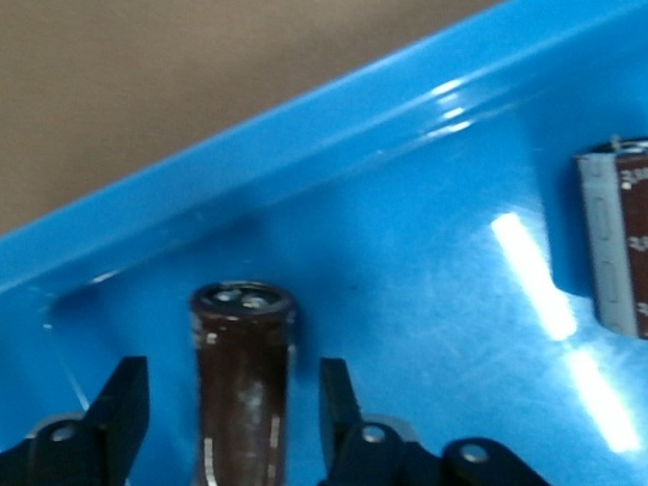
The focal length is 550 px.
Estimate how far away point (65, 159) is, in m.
0.168
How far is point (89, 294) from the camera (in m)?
0.168
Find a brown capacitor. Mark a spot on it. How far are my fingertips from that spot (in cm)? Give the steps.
Where the fingertips would meet: at (231, 405), depth ~ 16.4 cm
Brown capacitor: at (245, 399), depth ~ 14.2 cm
Ahead = object depth - fingertip depth = 14.2 - 16.4 = -2.2 cm
Right of the fingertips ~ 0.5 cm
Down from the fingertips ~ -1.0 cm
Straight-line distance = sqrt(ahead**2 + right**2 + down**2) = sqrt((-2.2)**2 + 0.5**2 + (-1.0)**2) = 2.5 cm
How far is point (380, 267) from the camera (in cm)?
15.8
